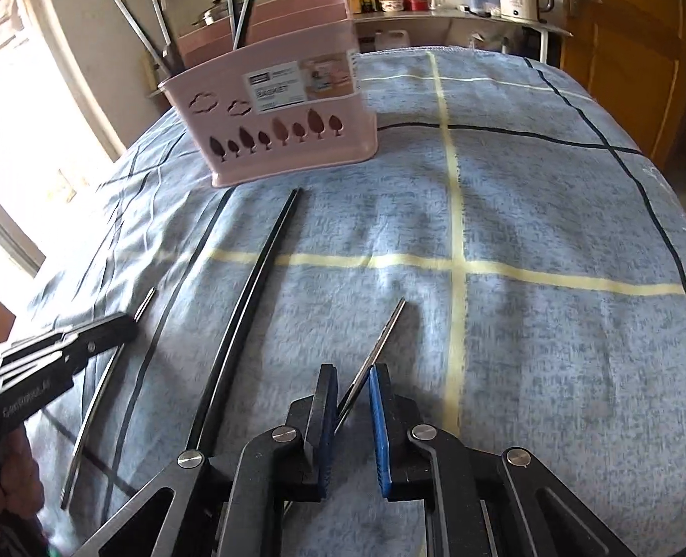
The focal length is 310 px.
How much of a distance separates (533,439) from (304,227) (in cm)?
16.6

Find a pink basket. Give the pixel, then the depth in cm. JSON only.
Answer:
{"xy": [277, 111], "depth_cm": 19.4}

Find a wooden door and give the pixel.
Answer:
[616, 62]

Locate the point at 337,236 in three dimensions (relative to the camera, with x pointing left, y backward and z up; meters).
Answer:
(0.003, -0.176, 0.024)

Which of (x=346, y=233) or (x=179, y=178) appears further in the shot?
(x=179, y=178)

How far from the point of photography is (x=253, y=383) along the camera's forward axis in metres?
0.134

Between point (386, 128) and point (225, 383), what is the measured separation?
22.9 cm

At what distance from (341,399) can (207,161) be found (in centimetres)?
22.1

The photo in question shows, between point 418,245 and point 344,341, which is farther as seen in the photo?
point 418,245

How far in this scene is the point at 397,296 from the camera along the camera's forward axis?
0.143 m

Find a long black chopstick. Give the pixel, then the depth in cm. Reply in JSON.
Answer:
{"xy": [258, 281], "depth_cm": 16.5}

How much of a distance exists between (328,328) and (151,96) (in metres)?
1.650

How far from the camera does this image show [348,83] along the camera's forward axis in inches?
6.92

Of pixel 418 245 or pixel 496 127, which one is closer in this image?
pixel 418 245

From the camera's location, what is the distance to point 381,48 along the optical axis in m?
1.133

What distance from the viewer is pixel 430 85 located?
295mm

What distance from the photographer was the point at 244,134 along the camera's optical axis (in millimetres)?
211

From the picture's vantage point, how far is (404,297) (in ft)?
0.463

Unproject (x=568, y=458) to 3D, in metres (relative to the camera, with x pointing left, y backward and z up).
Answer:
(-0.090, -0.082, -0.070)

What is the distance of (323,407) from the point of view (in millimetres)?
89
